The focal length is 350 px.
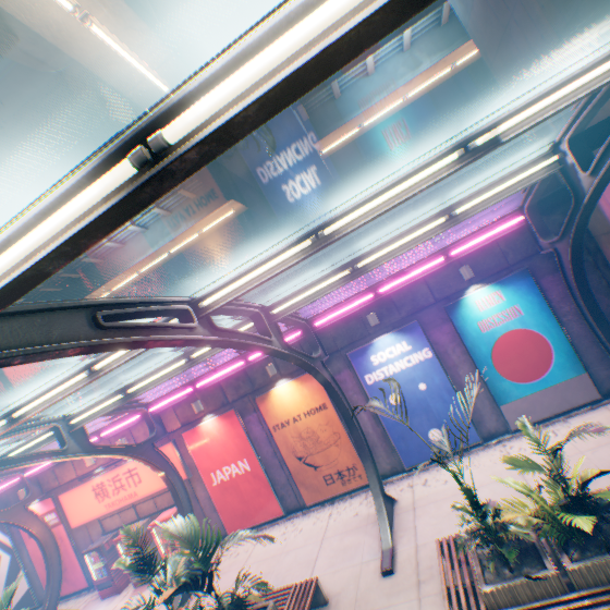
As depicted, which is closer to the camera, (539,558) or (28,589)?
(539,558)

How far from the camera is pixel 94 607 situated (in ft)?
45.5

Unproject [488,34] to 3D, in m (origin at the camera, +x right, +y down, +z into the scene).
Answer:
(5.25, -7.72, 9.98)

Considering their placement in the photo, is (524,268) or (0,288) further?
(524,268)

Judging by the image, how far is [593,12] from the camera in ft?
21.5

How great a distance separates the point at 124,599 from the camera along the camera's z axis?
13192mm

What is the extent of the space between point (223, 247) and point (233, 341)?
1226 inches

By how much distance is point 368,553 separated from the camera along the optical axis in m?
8.92

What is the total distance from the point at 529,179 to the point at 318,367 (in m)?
6.94

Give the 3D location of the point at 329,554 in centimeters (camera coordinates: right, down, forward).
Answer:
(69, 700, 967)

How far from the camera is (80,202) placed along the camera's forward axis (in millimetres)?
1927

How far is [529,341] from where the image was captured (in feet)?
34.6

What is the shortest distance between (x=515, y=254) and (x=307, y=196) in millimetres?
11049

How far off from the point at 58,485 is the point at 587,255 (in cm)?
2260

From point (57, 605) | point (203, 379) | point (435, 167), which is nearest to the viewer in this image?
point (435, 167)

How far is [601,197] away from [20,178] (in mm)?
18538

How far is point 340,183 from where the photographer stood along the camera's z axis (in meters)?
32.7

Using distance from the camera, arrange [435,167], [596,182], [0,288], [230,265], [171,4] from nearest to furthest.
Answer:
[0,288] → [435,167] → [596,182] → [171,4] → [230,265]

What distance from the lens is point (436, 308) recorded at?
11.4m

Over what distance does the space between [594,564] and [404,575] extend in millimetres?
4021

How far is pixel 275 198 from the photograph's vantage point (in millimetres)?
16958

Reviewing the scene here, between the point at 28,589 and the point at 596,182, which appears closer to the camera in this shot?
the point at 596,182

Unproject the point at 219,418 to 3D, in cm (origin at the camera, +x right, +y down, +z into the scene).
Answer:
(-330, 441, 1348)
